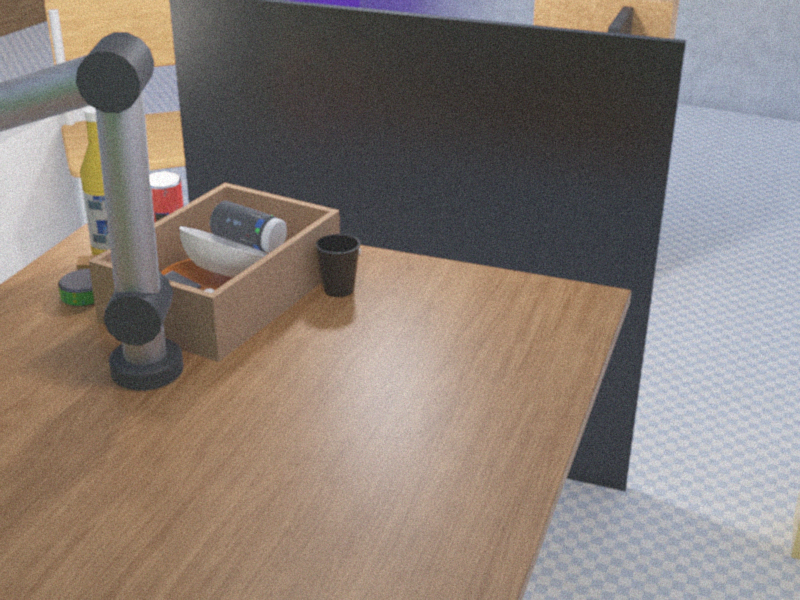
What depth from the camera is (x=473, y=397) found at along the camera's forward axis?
1.714 metres

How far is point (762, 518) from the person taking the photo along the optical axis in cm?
254.4

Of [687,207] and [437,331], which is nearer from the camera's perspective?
[437,331]

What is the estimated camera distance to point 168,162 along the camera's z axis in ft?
10.584

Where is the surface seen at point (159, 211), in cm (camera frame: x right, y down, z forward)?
(-47.5, -17.5, 217.5)

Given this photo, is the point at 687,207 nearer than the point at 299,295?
No

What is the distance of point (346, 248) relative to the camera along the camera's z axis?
2007 millimetres

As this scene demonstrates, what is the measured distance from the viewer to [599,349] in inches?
72.42

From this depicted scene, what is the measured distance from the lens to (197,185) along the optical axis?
263.8cm

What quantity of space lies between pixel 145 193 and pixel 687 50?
3846mm

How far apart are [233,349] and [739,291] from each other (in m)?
2.151

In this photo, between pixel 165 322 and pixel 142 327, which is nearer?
pixel 142 327

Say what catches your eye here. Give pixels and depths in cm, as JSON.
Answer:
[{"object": "cup", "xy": [338, 263], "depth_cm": 194.6}, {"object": "jar", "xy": [247, 226], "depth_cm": 194.3}]

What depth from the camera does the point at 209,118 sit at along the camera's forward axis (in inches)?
99.95

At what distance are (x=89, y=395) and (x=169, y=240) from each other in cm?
39.8

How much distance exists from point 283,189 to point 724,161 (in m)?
2.484

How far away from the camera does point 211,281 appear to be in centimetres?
201.5

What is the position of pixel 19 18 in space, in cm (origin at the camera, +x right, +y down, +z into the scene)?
(-208.8, -154.5, 604.2)
